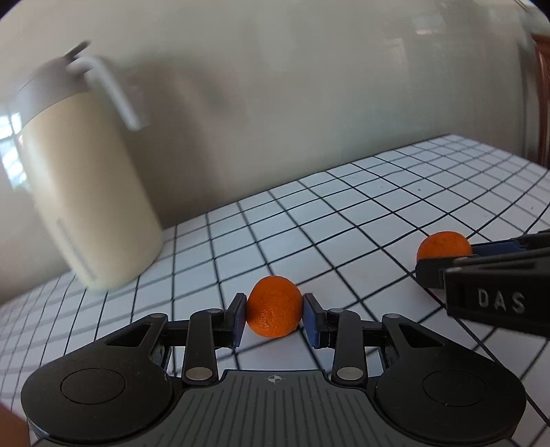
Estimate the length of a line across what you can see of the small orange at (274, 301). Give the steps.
Actual size: about 3.6 cm
Edge pixels: (274, 275), (274, 337)
Size in pixels = 337 - 275 = 62 px
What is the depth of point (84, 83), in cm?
18.4
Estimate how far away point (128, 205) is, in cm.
24.7
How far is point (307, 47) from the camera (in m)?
0.317
